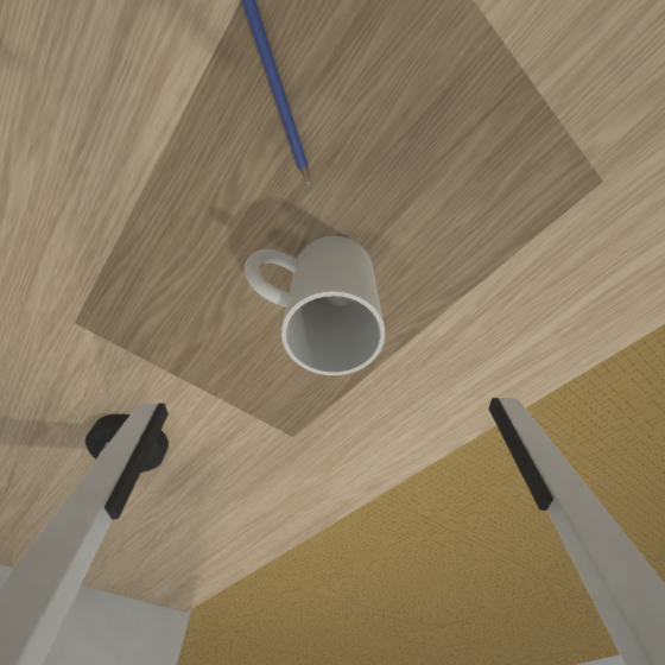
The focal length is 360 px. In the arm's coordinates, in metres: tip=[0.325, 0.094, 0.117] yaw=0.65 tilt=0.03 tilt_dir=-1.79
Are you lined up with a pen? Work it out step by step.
Pen: pixel (276, 84)
Going straight down, the gripper lands at: (332, 202)
Error right in the picture: about -0.036 m
Error up in the picture: about 0.076 m
Picture right, in the arm's axes = (cos(yaw), sin(yaw)) = (cos(0.65), sin(0.65)) = (0.796, 0.605)
Picture up, in the arm's axes = (-sin(yaw), cos(yaw)) = (-0.605, 0.796)
Move = error right * picture right + error up * picture up = -0.036 * (0.796, 0.605) + 0.076 * (-0.605, 0.796) = (-0.075, 0.039) m
New position = tip + move = (0.325, 0.094) + (-0.075, 0.039) = (0.250, 0.133) m
Length of the move = sqrt((-0.075)^2 + 0.039^2) = 0.085 m
Lined up (within 0.02 m)? 0.085 >= 0.02, so no
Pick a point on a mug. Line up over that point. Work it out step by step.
Mug: pixel (330, 320)
Going straight down, the gripper lands at: (332, 202)
Error right in the picture: about -0.002 m
Error up in the picture: about -0.092 m
Picture right, in the arm's axes = (cos(yaw), sin(yaw)) = (cos(0.65), sin(0.65)) = (0.796, 0.605)
Picture up, in the arm's axes = (-sin(yaw), cos(yaw)) = (-0.605, 0.796)
Move = error right * picture right + error up * picture up = -0.002 * (0.796, 0.605) + (-0.092) * (-0.605, 0.796) = (0.054, -0.074) m
New position = tip + move = (0.325, 0.094) + (0.054, -0.074) = (0.379, 0.020) m
Length of the move = sqrt(0.054^2 + (-0.074)^2) = 0.092 m
Already lined up (within 0.02 m)? 0.092 >= 0.02, so no
